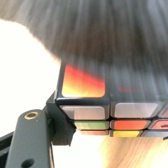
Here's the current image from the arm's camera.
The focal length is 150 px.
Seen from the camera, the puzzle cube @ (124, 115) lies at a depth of 7.1 centimeters.
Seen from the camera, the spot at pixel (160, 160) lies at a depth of 11.9 centimeters.
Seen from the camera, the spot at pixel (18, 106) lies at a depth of 17.4 centimeters.
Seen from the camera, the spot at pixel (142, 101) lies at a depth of 6.0 centimeters.
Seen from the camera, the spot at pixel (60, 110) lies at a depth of 7.2 centimeters.
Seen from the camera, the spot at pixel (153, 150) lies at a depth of 12.4 centimeters.
